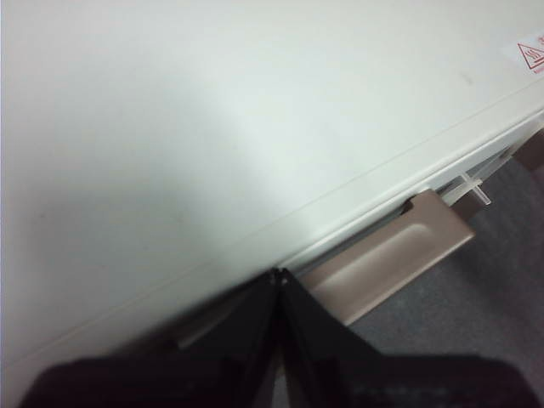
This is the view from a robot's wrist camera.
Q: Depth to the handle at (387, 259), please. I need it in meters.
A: 0.149
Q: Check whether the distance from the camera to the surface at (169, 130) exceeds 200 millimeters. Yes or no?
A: no
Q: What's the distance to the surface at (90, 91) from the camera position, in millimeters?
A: 153
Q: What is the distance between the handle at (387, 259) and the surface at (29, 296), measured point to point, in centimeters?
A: 12.2
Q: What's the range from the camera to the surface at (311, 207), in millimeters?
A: 144
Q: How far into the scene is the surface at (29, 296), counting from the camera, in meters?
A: 0.119
